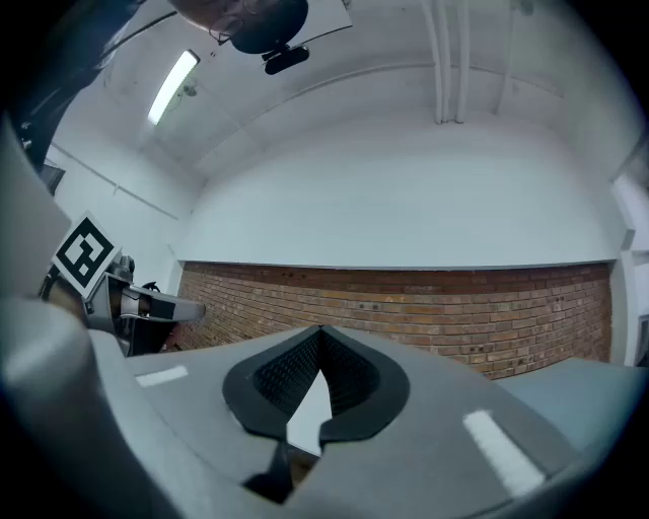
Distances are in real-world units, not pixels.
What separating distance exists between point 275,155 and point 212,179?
1.759 meters

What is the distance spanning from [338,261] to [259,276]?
776 millimetres

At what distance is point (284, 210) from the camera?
3.863ft

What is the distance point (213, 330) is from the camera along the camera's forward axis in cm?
131.0

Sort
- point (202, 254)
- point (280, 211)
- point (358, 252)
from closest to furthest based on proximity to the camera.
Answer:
point (358, 252) → point (280, 211) → point (202, 254)

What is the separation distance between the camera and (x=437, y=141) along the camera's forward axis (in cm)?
83.1

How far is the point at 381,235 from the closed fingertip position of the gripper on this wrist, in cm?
79.1

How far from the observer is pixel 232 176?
6.257 feet

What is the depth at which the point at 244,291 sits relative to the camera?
4.203 feet

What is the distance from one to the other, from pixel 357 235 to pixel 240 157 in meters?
2.313

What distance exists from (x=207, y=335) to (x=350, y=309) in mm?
1622

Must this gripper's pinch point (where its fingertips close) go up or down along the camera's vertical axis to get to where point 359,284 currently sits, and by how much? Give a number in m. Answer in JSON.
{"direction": "down", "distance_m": 0.126}

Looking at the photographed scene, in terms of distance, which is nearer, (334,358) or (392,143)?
(334,358)

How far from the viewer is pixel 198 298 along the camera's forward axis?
63.10 inches

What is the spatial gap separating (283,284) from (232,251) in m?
0.623

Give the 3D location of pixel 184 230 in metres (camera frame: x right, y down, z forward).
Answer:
(-2.520, -0.445, 2.148)

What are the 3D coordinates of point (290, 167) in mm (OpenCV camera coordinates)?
(-330, -860, 1354)

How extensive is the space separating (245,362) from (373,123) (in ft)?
5.798

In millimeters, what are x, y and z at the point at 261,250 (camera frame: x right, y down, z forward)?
(-495, -35, 1144)

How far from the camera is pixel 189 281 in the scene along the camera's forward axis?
6.064ft

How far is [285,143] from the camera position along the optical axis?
1597mm

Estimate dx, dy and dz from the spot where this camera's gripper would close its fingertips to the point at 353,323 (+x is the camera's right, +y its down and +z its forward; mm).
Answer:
(181, 356, 745)

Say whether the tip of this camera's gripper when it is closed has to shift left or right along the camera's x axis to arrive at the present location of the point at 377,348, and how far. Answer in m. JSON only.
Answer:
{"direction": "right", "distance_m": 0.037}

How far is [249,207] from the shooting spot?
140.5 cm

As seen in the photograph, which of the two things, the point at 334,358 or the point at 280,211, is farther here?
the point at 280,211

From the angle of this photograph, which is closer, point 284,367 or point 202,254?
point 284,367

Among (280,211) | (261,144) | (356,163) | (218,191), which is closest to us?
(356,163)
